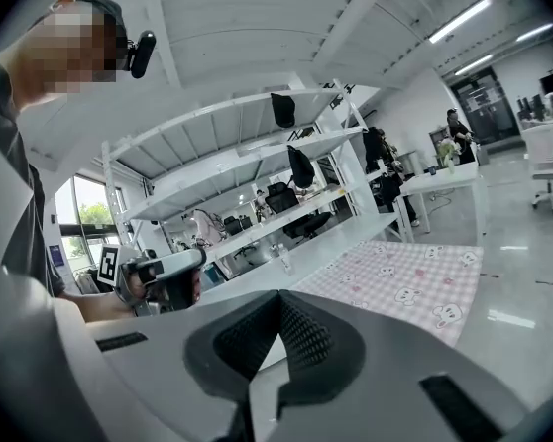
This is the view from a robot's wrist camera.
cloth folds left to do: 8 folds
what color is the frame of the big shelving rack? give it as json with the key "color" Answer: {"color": "white"}
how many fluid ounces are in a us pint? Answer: 16 fluid ounces
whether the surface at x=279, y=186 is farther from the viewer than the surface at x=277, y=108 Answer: yes
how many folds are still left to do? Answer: there are 8 folds left to do.
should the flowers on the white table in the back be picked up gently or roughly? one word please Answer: gently
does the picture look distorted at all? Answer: yeah, it has a strong wide-angle fisheye distortion with dark corners.
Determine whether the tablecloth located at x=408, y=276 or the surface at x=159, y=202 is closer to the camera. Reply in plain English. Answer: Between the tablecloth located at x=408, y=276 and the surface at x=159, y=202, the one more in the foreground is the tablecloth located at x=408, y=276.
